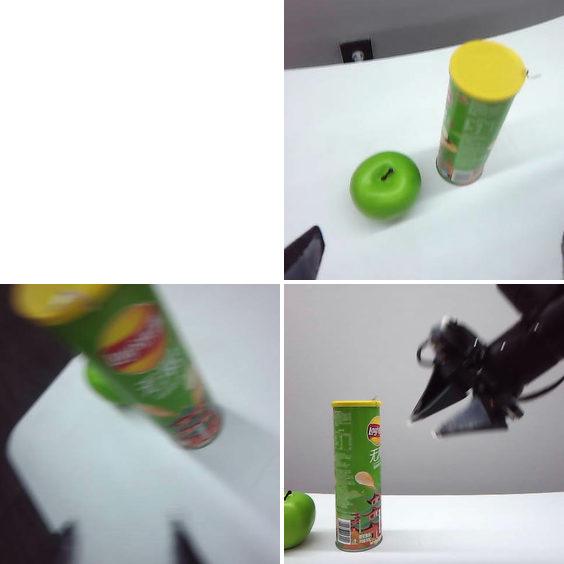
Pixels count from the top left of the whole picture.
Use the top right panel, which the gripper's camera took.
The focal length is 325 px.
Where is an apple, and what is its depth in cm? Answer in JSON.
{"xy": [384, 184], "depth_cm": 36.4}
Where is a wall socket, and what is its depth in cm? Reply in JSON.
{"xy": [356, 50], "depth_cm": 99.5}
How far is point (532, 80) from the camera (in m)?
0.583
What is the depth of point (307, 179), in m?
0.421
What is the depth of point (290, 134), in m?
0.454
